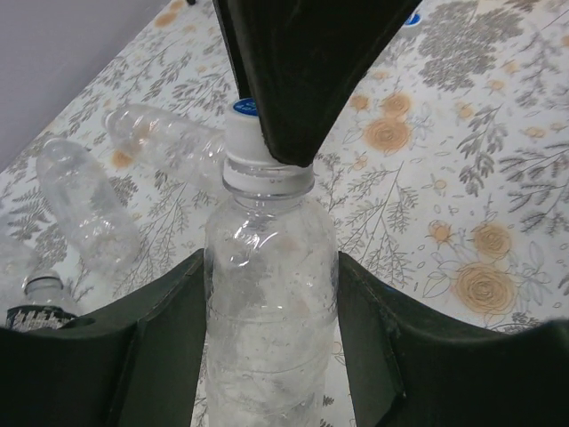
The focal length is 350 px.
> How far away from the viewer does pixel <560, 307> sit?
24.4 centimeters.
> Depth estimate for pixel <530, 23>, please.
37.9 centimeters.
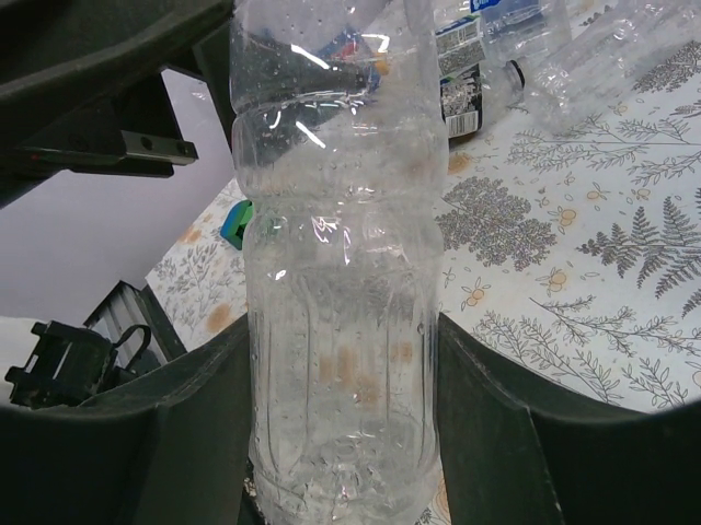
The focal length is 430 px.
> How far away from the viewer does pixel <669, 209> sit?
30.0 centimeters.
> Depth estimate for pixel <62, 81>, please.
10.3 centimeters.
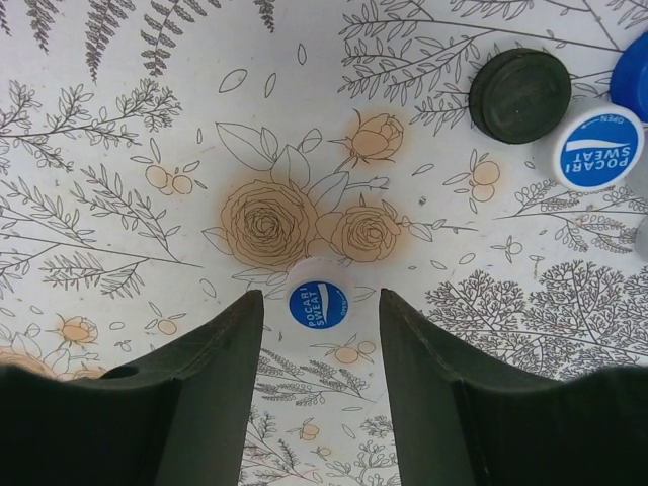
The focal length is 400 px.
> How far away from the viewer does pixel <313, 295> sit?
15.8 centimeters.
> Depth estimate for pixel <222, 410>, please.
8.9 centimeters.
